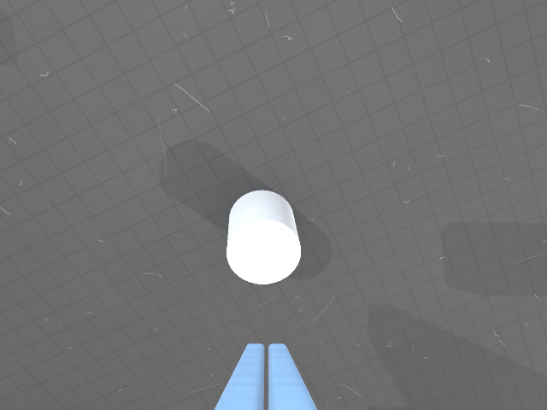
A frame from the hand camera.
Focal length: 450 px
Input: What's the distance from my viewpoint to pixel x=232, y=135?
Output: 6.5 inches
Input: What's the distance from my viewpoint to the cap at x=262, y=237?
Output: 6.0 inches
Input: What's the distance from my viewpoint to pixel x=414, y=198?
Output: 7.1 inches
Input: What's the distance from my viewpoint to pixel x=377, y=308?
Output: 7.9 inches
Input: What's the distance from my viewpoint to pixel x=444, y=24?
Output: 6.0 inches
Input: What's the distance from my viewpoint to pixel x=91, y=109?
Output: 6.2 inches
